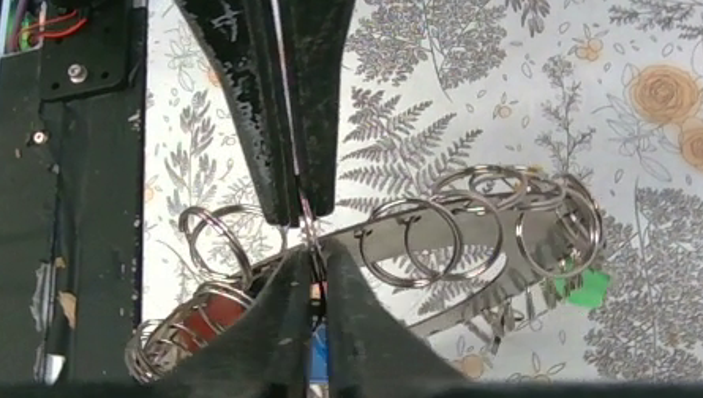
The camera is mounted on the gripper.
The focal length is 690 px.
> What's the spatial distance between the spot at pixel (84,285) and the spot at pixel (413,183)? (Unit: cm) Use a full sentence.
Going straight from the spot at pixel (84,285) to the spot at pixel (413,183) covers 22.2 cm.
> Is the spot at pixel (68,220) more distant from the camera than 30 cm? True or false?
true
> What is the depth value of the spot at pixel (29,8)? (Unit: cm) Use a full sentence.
The z-distance from the camera to the spot at pixel (29,8) is 53.7 cm.
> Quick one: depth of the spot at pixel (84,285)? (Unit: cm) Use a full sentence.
The distance between the lens and the spot at pixel (84,285) is 44.0 cm.
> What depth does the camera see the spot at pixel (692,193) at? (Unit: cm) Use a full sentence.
The spot at pixel (692,193) has a depth from the camera of 39.1 cm.
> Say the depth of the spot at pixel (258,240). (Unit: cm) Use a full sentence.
The spot at pixel (258,240) sits 42.8 cm from the camera.
